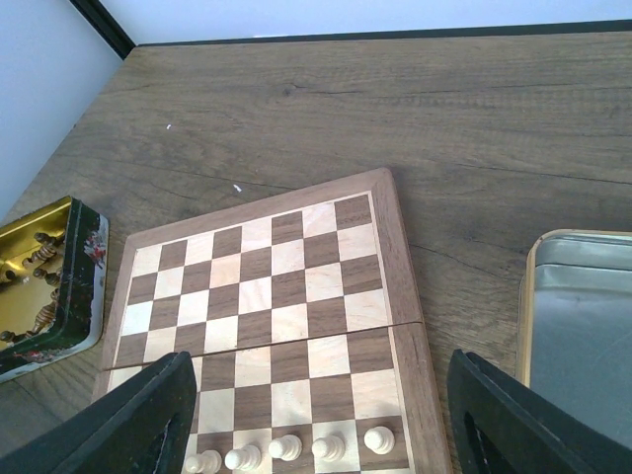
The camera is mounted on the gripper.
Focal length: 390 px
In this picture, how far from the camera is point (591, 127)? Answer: 32.1 centimeters.
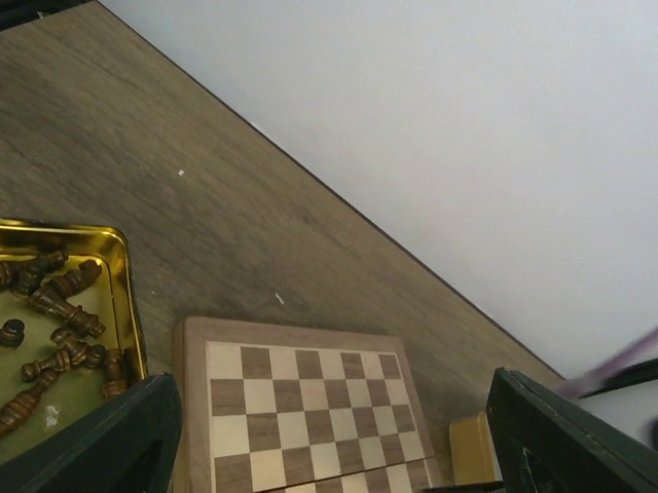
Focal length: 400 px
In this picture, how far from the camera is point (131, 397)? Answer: 7.7 centimeters.
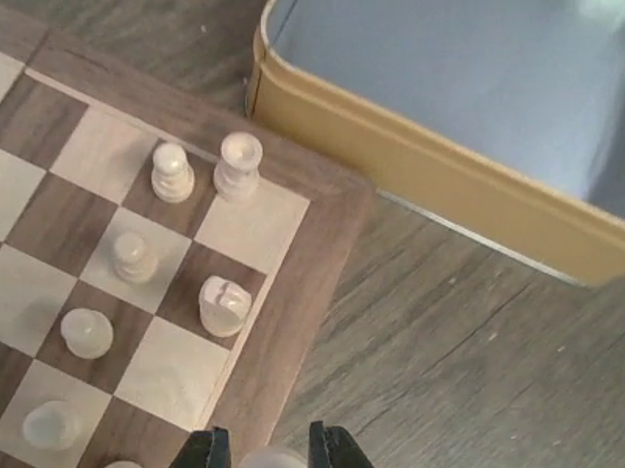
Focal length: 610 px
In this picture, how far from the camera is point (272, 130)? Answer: 25.5 centimeters.
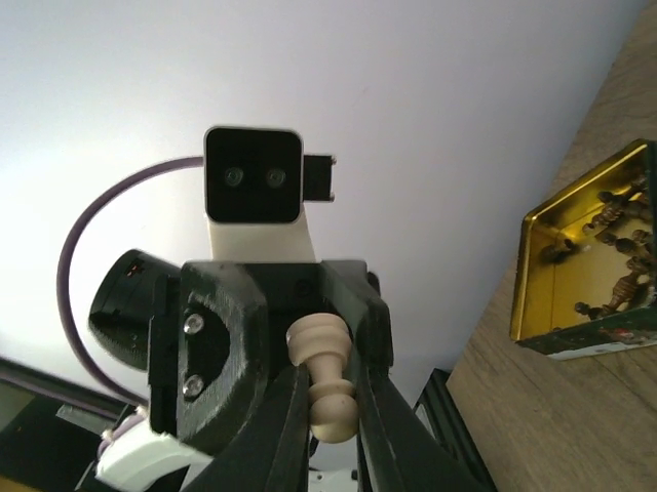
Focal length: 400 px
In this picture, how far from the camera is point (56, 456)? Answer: 75.7 centimeters.
